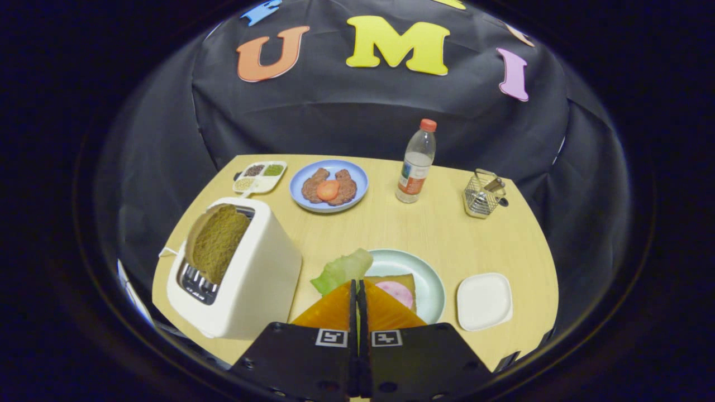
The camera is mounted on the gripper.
Looking from the camera, how much further away is the blue plate at (329, 170) than the worktop at (346, 229) (centimeters)? Leave out the unit.
13.6
Can you tell how far the small white square tray at (485, 300) is from the camera (centimeters)? Leave out the unit.
24.2
How far off is the point at (217, 154) from whoever took this picture (centimeters)? Leave out the unit.
63.5
How far back from the lens is the point at (356, 245) (centimeters)? Leave out the unit.
35.2
